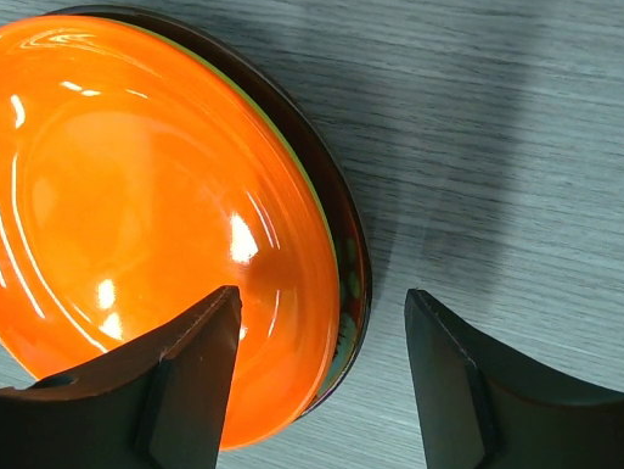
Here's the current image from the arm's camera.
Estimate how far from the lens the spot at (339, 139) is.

The depth is 0.148 metres.

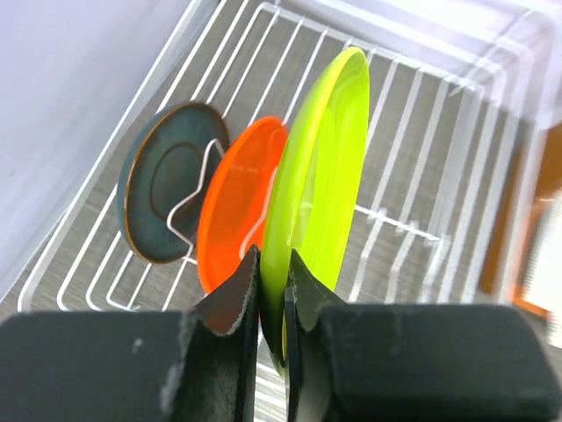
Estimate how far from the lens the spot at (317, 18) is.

The depth is 0.410 metres.

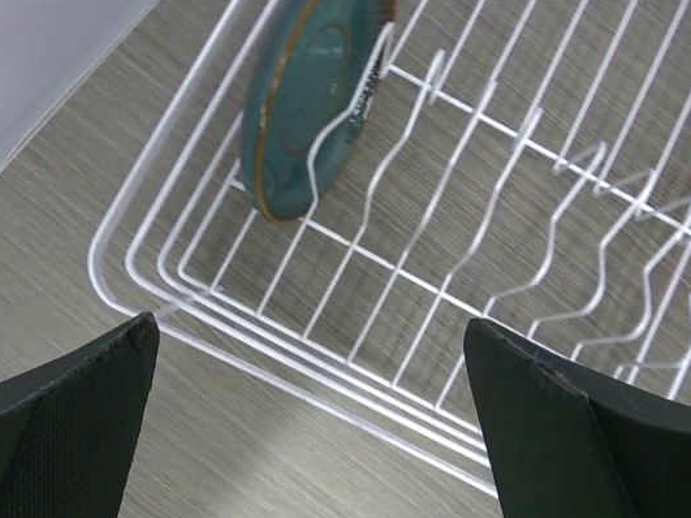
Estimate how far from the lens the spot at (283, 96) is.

The depth is 0.217 metres.

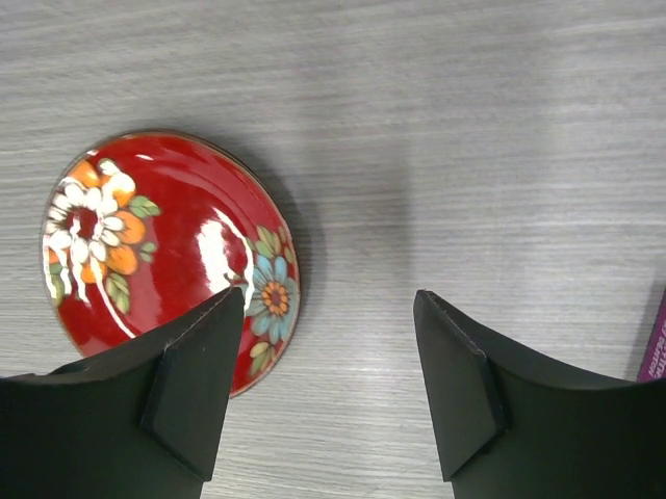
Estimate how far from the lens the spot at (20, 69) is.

The depth is 0.237 metres.

